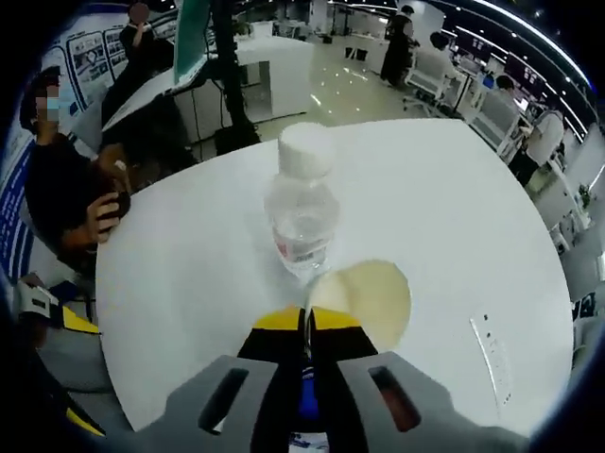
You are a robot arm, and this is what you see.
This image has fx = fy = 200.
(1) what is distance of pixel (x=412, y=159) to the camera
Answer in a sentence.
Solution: From the lens, pixel (x=412, y=159) is about 351 millimeters away.
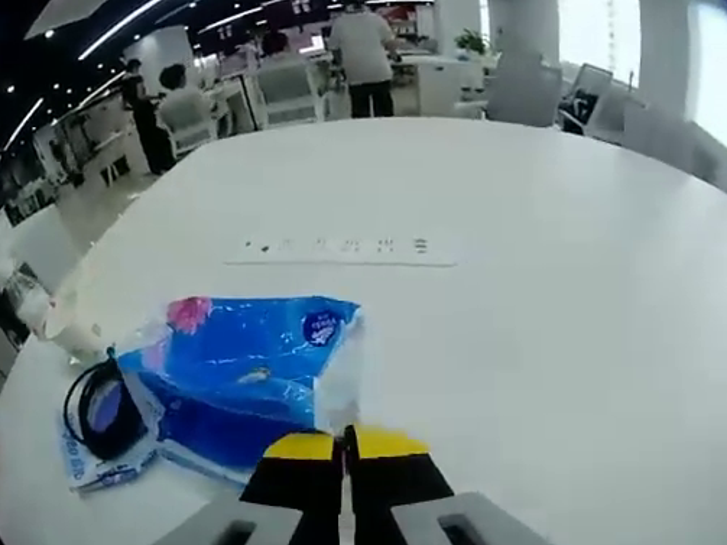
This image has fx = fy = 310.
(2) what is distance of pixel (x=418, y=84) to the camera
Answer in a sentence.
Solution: From the lens, pixel (x=418, y=84) is about 2344 millimeters away.
